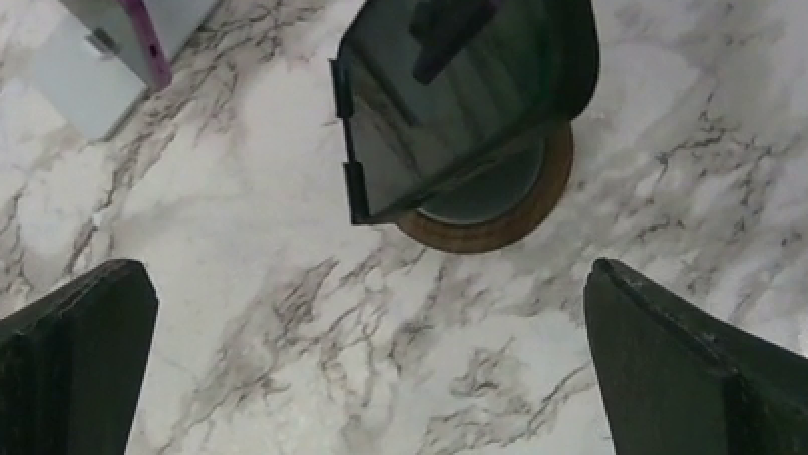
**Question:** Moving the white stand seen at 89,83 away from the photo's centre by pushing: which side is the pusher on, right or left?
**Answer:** right

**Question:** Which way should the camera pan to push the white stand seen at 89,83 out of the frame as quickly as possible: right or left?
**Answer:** right

